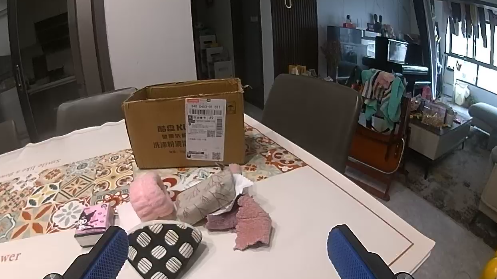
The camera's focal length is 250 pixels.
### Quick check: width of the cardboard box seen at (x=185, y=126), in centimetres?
22.6 cm.

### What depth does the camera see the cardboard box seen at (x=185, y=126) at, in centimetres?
44.9 cm.

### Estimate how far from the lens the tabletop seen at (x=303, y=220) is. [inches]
13.3 in.

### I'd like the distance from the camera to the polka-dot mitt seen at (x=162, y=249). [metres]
0.267 m.

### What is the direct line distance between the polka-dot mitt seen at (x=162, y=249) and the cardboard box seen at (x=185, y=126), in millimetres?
245 mm.

